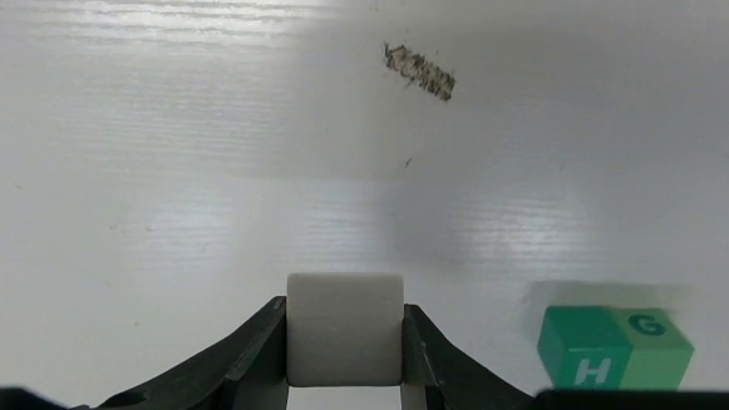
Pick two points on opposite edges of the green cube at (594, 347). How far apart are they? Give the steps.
Physical span ≈ 4.3 cm
Opposite edges: (538, 346), (631, 348)
Span in pixels = √((631 - 538)² + (348 - 346)²) = 93 px
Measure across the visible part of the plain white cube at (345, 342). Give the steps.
Physical span ≈ 2.9 cm
Opposite edges: (345, 273), (345, 385)
Span in pixels = 385 - 273 = 112 px
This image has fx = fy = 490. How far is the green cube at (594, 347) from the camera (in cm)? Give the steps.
Distance from the camera = focal length · physical span / span in pixels = 490 · 4.3 / 93 = 22.7 cm
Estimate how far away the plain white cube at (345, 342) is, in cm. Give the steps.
Distance from the camera = focal length · physical span / span in pixels = 490 · 2.9 / 112 = 12.7 cm
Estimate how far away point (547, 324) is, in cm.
24.3
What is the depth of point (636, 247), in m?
0.228
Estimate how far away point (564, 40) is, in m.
0.183
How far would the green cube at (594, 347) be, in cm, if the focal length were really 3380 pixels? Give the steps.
Distance from the camera = focal length · physical span / span in pixels = 3380 · 4.3 / 93 = 156.3 cm
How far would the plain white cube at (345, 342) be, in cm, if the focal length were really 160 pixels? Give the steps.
Distance from the camera = focal length · physical span / span in pixels = 160 · 2.9 / 112 = 4.1 cm
